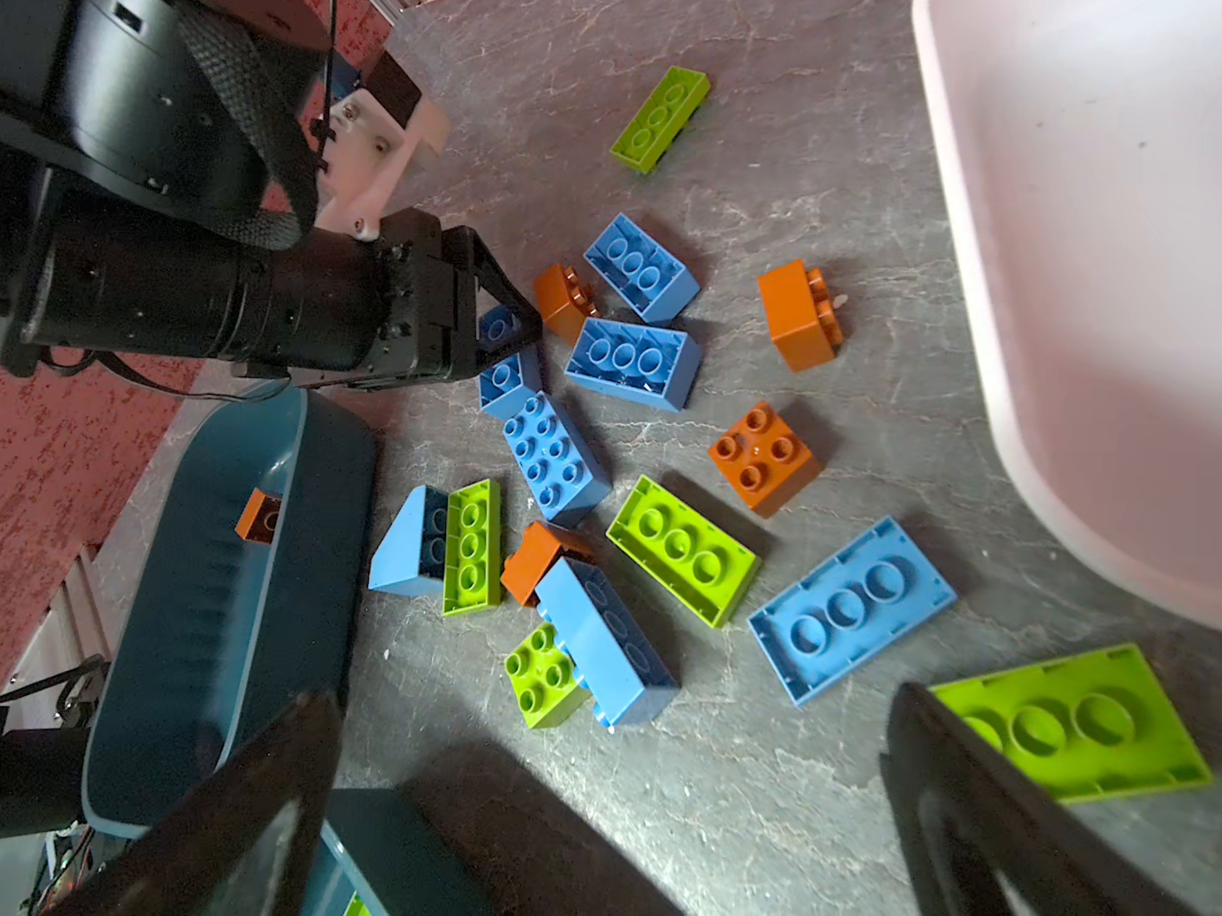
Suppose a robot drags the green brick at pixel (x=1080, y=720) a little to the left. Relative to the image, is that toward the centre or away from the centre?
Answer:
toward the centre
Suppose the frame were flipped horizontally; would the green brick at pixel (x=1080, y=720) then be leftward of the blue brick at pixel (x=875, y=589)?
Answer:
yes
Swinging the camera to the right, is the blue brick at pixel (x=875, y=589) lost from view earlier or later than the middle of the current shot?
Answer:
later
